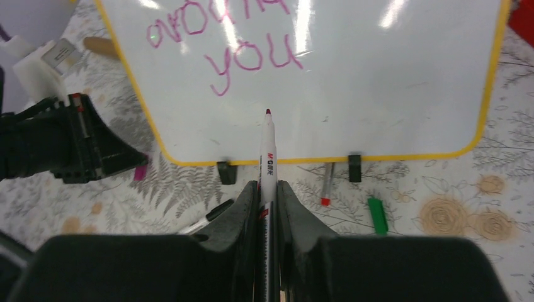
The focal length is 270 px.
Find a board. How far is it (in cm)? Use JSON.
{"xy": [368, 72], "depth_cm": 24.0}
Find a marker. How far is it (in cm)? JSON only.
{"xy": [267, 268], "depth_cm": 9.7}
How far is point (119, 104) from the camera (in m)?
0.45
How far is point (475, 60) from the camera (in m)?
0.21
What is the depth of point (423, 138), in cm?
26.1
